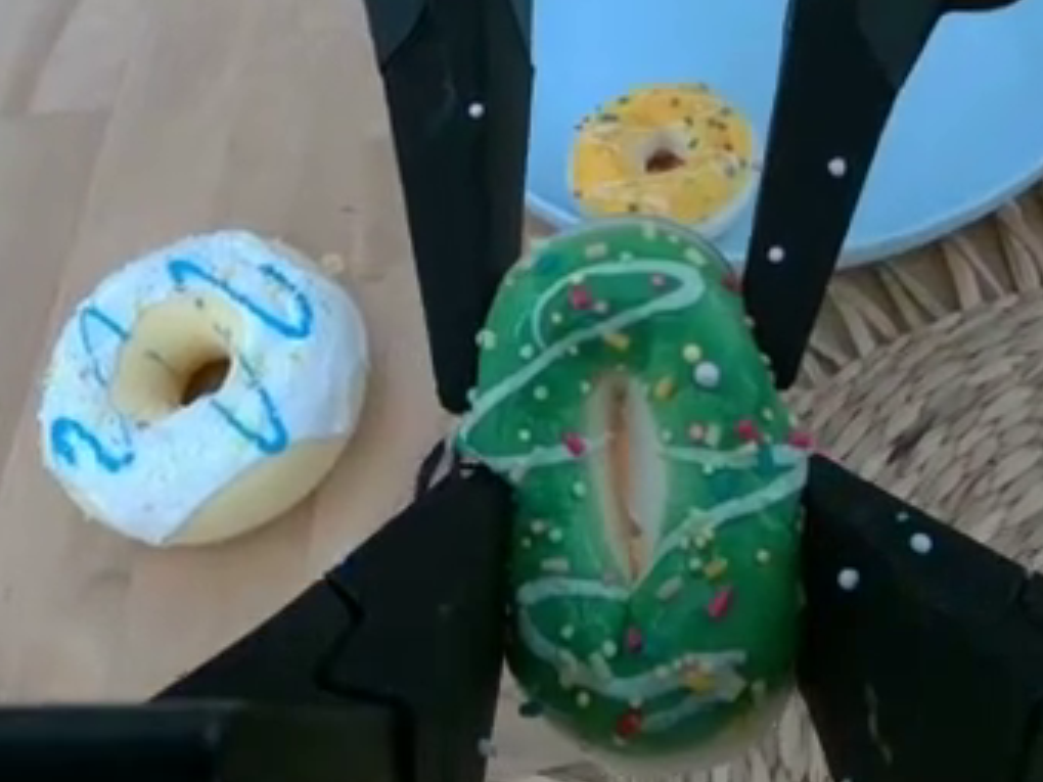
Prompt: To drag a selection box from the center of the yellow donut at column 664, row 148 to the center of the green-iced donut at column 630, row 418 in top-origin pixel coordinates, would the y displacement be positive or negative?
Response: Positive.

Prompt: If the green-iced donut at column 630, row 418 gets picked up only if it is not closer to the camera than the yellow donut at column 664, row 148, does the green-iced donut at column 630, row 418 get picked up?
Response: No.

